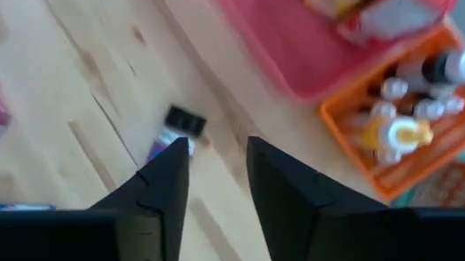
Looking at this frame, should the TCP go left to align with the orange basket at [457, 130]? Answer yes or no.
No

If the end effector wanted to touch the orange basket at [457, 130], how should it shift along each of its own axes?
Right by 25.9 centimeters; down by 7.3 centimeters; forward by 17.2 centimeters

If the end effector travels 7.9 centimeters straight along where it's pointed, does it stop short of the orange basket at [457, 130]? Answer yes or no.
Yes

